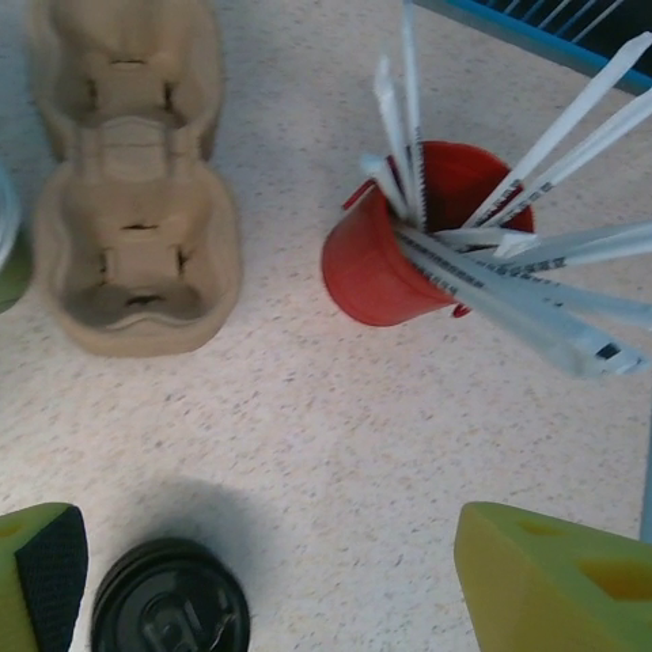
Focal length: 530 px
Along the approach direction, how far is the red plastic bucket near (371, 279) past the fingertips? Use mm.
247 millimetres
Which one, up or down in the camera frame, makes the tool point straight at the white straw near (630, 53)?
Up
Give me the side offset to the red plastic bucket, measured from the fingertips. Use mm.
67 millimetres right
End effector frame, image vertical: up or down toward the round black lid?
Down
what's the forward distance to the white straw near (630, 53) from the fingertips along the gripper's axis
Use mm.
217 millimetres
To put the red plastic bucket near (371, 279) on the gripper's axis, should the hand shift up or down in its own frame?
Down
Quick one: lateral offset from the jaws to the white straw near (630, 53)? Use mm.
175 millimetres right
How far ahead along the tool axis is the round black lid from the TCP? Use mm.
139 millimetres
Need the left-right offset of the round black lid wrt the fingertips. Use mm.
55 millimetres left
